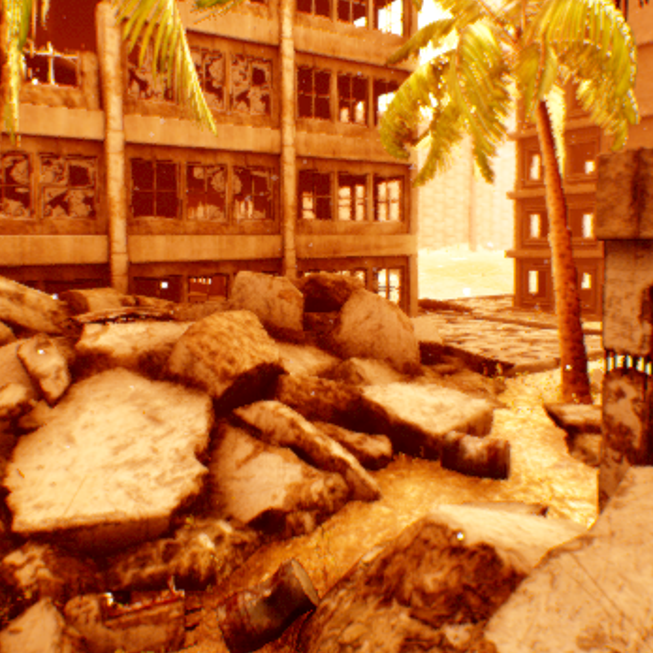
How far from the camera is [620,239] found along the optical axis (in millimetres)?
4755

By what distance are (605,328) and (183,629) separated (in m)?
4.92

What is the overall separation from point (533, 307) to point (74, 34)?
2572 cm

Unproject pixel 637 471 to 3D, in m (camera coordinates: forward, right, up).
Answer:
(3.79, 1.84, -0.85)

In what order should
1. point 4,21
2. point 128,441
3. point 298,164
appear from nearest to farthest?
point 4,21, point 128,441, point 298,164

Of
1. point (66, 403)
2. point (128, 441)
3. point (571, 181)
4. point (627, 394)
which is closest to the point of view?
point (627, 394)

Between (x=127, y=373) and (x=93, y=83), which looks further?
(x=93, y=83)

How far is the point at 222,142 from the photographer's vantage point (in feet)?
52.2

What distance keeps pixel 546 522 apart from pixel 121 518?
15.1 ft

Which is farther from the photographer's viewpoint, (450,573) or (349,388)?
(349,388)

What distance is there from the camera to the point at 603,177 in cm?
480

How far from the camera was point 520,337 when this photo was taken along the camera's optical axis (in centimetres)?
2024

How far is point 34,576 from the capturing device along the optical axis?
6559 millimetres

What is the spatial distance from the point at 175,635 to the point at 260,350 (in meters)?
4.85

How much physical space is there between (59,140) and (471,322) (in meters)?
16.1

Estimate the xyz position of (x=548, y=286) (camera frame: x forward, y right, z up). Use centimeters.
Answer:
(3171, 1132, 216)

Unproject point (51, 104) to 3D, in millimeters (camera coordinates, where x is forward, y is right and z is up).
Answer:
(13463, -6476, 5245)

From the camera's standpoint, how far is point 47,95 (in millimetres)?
13391

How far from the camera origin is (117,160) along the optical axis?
1430 cm

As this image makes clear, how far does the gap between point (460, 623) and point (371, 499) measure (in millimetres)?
3406

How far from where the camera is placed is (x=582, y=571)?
321cm

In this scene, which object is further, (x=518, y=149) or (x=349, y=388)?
(x=518, y=149)

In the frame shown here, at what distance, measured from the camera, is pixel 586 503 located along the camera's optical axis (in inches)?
310
